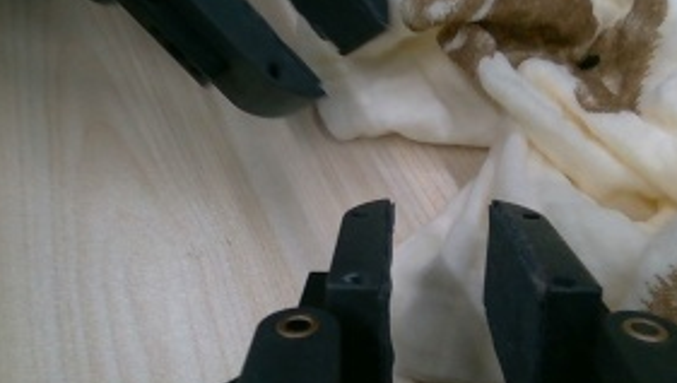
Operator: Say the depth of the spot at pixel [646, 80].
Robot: 108 mm
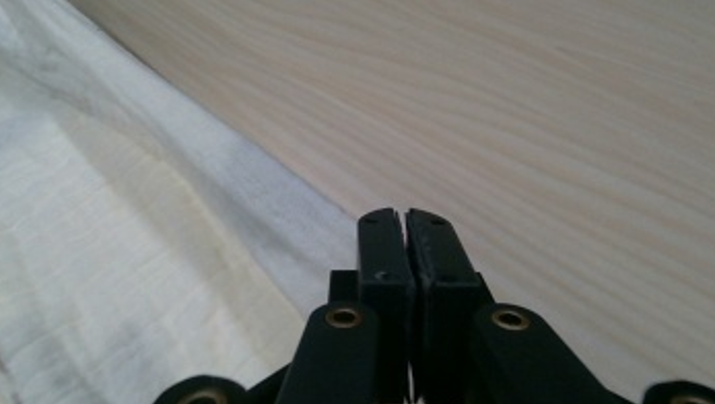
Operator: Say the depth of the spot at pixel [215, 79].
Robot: 244 mm
